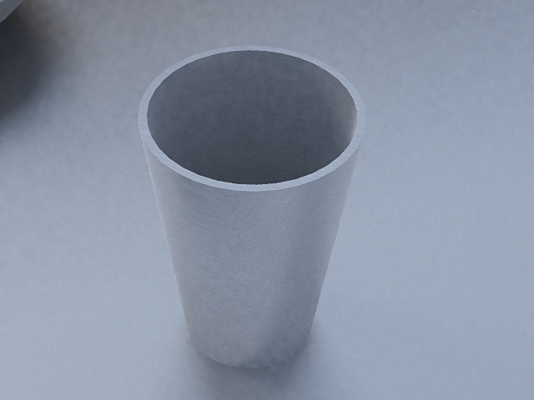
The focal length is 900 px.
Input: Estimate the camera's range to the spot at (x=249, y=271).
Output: about 12.3 inches
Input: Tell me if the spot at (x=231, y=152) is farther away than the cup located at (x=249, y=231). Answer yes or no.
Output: yes
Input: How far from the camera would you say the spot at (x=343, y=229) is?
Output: about 16.7 inches
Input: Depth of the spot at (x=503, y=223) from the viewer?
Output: about 16.9 inches
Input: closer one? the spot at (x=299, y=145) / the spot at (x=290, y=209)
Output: the spot at (x=290, y=209)
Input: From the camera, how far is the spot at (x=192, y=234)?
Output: about 12.0 inches
